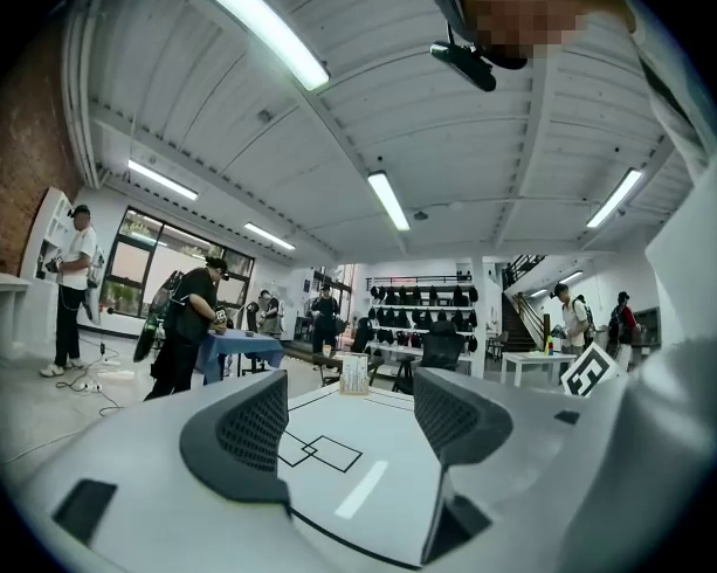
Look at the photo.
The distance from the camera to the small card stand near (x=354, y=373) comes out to 60 centimetres.
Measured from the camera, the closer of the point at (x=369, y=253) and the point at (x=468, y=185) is the point at (x=468, y=185).
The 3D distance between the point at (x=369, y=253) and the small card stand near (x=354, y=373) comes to 416 centimetres.
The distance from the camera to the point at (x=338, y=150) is 149 centimetres.
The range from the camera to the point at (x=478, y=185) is 193 centimetres.
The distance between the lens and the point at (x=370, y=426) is 37 centimetres.
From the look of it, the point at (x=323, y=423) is 36 centimetres from the camera.
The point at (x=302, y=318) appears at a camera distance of 592 centimetres.
